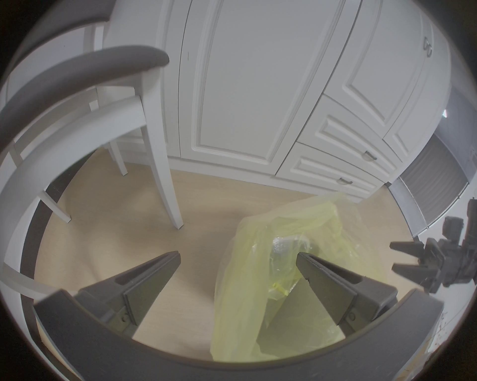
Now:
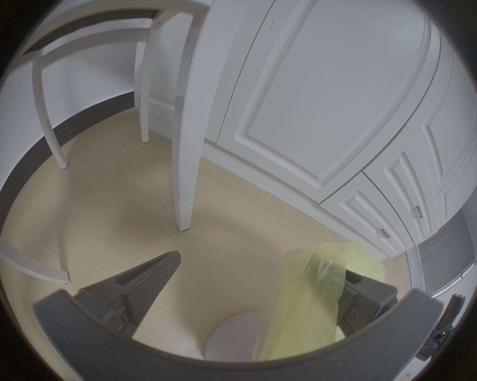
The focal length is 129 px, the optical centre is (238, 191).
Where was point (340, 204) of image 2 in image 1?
[291, 170]
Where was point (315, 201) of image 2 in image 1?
[271, 174]
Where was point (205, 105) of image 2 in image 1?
[165, 160]
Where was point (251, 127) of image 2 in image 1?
[201, 138]
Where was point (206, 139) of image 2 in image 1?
[171, 156]
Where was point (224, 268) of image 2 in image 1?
[216, 243]
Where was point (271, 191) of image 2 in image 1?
[235, 177]
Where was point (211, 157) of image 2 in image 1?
[181, 167]
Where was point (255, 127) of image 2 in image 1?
[203, 137]
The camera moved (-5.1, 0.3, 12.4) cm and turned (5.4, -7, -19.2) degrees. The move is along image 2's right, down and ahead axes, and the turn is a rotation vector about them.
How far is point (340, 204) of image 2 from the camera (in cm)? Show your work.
Same point in image 1: (291, 170)
Lens distortion: too large to triangulate
Depth by eye ~ 36.9 cm
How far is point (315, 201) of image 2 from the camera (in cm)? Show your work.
Same point in image 1: (271, 174)
Lens distortion: too large to triangulate
Depth by eye ~ 41.3 cm
